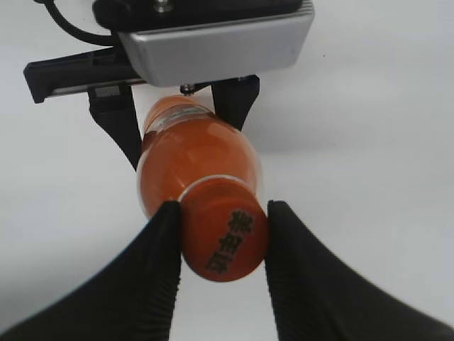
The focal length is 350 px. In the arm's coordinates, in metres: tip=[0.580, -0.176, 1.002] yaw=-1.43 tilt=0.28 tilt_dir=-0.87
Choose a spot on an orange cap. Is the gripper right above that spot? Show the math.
Orange cap: pixel (225, 237)
Where the gripper would land: (225, 230)
Error right in the image ~ -0.004 m
Error up in the image ~ 0.006 m, ignoring height (the point only appears below the landing spot because of the viewpoint)
Image right, in the arm's axes = (cos(yaw), sin(yaw)) = (cos(-1.43), sin(-1.43)) = (0.140, -0.990)
Image up, in the arm's axes = (-sin(yaw), cos(yaw)) = (0.990, 0.140)
Move = error right * image right + error up * image up = -0.004 * (0.140, -0.990) + 0.006 * (0.990, 0.140) = (0.005, 0.005) m
New position = tip + move = (0.580, -0.176) + (0.005, 0.005) = (0.585, -0.171) m
Length of the move = sqrt(0.005**2 + 0.005**2) = 0.007 m
Lined up (within 0.02 m)? 0.007 < 0.02, so yes
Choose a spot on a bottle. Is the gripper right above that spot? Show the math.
Bottle: pixel (198, 155)
Where the gripper would land: (225, 230)
Error right in the image ~ -0.004 m
Error up in the image ~ 0.020 m
Image right, in the arm's axes = (cos(yaw), sin(yaw)) = (cos(-1.43), sin(-1.43)) = (0.140, -0.990)
Image up, in the arm's axes = (-sin(yaw), cos(yaw)) = (0.990, 0.140)
Move = error right * image right + error up * image up = -0.004 * (0.140, -0.990) + 0.020 * (0.990, 0.140) = (0.019, 0.007) m
New position = tip + move = (0.580, -0.176) + (0.019, 0.007) = (0.599, -0.169) m
Length of the move = sqrt(0.019**2 + 0.007**2) = 0.02025 m
Lined up (within 0.02 m)? 0.02025 >= 0.02, so no
